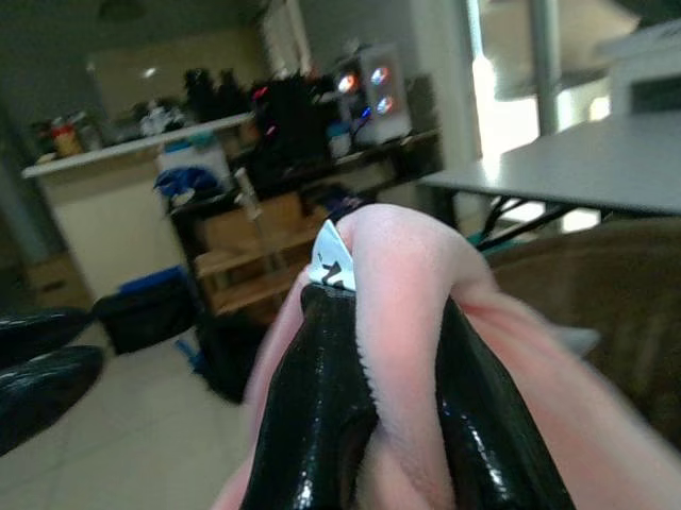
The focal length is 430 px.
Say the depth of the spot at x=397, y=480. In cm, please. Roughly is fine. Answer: 6
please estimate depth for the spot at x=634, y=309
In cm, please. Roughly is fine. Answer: 48
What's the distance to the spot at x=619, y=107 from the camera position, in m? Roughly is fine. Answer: 1.16
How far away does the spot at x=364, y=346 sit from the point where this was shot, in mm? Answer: 64
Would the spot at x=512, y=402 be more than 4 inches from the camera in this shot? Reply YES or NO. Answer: NO
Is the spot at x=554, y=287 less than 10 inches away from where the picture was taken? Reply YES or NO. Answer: NO
